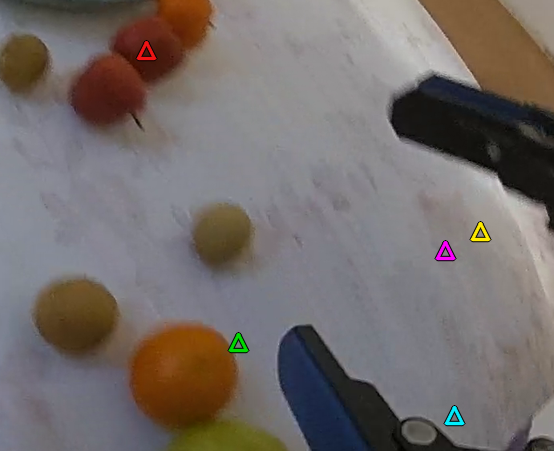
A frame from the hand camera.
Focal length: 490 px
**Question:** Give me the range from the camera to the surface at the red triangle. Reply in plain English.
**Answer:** Estimated at 19.9cm.

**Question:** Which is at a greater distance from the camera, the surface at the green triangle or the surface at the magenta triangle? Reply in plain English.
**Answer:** The surface at the magenta triangle sits farther back.

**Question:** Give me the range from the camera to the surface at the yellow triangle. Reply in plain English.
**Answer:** I'd estimate 30.8cm.

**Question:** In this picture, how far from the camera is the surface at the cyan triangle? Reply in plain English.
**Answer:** The camera is 23.2cm from the surface at the cyan triangle.

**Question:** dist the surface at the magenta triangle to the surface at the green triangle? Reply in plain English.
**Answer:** It comes to 15.0cm.

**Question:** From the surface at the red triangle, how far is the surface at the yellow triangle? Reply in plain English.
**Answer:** Roughly 23.6cm in a straight line.

